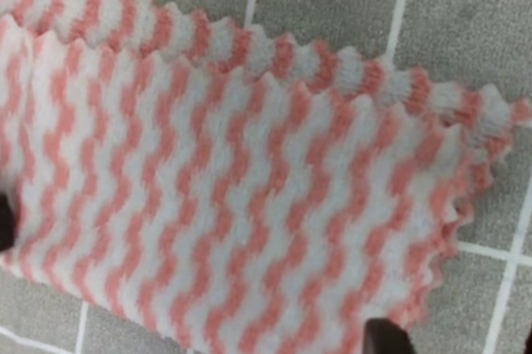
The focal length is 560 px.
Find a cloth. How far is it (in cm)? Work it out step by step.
Location: (252, 194)
Endpoints: (135, 321), (265, 36)
Apparent size = √((265 − 135)² + (321 − 36)²) = 313 px
Actual size ≈ 10.6 cm
Distance from the camera = focal length × actual size / apparent size = 560 × 10.6 / 313 = 19.0 cm
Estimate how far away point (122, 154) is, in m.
0.208
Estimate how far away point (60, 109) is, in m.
0.218
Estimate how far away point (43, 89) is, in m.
0.220
